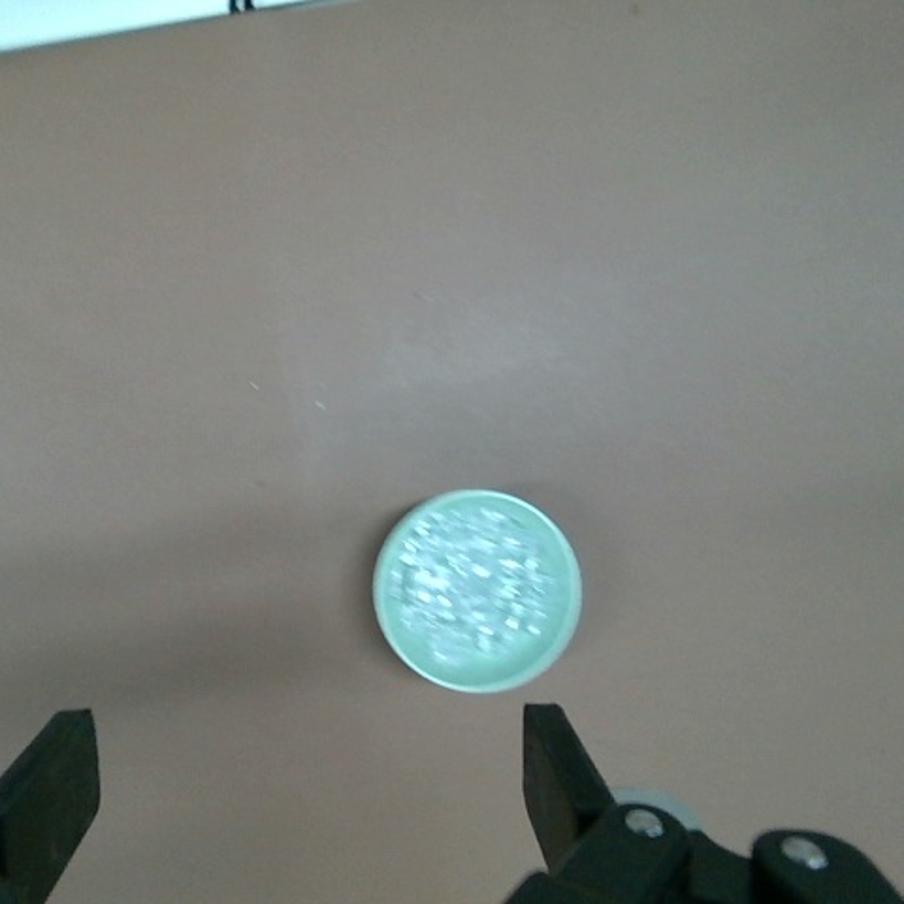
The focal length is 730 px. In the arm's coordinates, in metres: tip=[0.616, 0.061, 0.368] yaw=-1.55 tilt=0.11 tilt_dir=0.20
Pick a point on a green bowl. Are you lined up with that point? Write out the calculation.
Green bowl: at (452, 569)
Spot straight below the gripper: (349, 532)
Gap right in the picture ≈ 0.073 m
Gap up in the picture ≈ -0.025 m
Picture right, in the arm's axes = (cos(yaw), sin(yaw)) = (cos(-1.55), sin(-1.55)) = (0.021, -1.000)
Picture up, in the arm's axes = (-sin(yaw), cos(yaw)) = (1.000, 0.021)
Move = gap right × picture right + gap up × picture up = 0.073 × (0.021, -1.000) + (-0.025) × (1.000, 0.021) = (-0.023, -0.074) m
Goal = tip + move = (0.616, 0.061) + (-0.023, -0.074) = (0.593, -0.013) m
Length of the move = √((-0.023)² + (-0.074)²) = 0.077 m
Lined up (within 0.02 m)? 0.077 ≥ 0.02, so no
